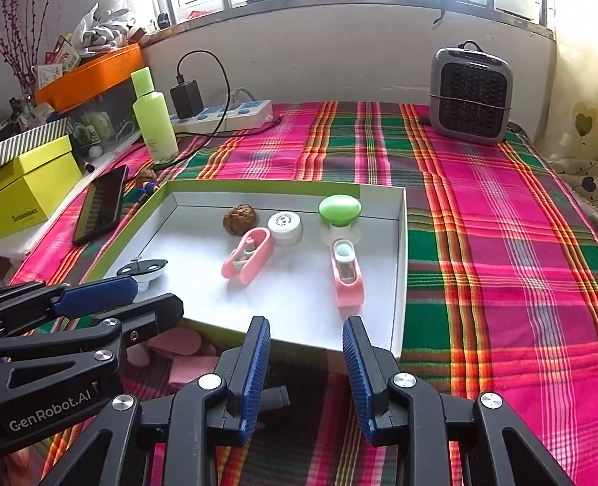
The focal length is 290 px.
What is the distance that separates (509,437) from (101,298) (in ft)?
0.656

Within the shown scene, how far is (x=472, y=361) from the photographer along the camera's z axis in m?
0.152

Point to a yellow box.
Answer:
(26,194)

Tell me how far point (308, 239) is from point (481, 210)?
6.87 inches

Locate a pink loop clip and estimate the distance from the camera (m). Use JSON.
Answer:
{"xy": [247, 255], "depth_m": 0.226}

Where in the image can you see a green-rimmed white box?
(401, 266)

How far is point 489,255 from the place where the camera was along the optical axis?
0.209m

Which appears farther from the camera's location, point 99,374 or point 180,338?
point 180,338

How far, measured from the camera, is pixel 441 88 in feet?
1.048

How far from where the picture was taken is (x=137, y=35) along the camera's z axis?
46.8cm

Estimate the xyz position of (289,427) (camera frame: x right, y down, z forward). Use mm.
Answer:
(-5, 105, 143)

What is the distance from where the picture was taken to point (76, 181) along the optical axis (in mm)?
457

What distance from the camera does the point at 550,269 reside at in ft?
0.611

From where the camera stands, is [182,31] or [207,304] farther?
[182,31]

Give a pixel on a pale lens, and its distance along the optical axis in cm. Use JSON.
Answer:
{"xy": [346, 276], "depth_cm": 19.3}

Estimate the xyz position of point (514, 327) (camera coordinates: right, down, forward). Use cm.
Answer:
(15.2, 5.9, 16.0)

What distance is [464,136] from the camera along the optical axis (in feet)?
1.137

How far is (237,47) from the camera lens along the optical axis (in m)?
0.524

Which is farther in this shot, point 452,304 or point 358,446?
point 452,304

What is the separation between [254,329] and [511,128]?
547 millimetres

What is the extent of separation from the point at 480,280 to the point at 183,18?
2.523ft
